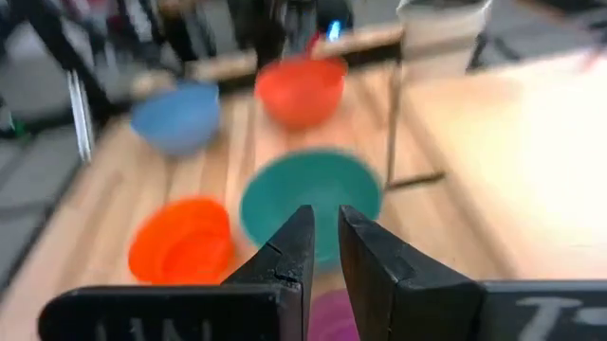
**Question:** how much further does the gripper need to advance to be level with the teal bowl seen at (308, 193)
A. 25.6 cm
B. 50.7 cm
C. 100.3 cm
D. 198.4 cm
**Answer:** A

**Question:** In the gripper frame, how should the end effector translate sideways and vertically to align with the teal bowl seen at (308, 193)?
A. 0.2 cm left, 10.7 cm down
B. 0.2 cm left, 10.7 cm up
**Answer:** A

